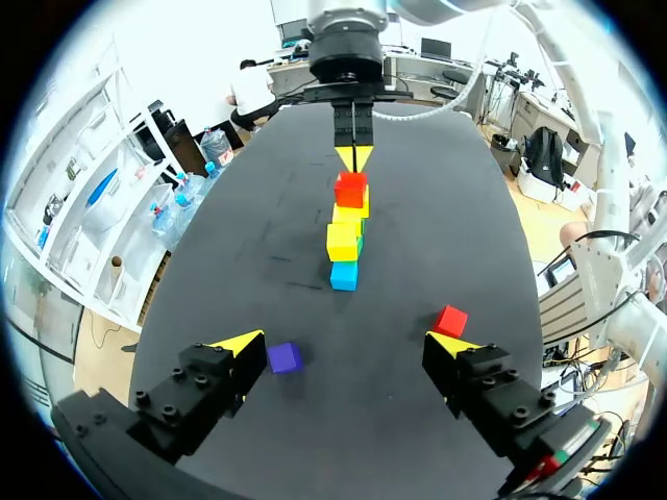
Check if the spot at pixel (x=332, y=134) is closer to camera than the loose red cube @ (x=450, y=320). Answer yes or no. No
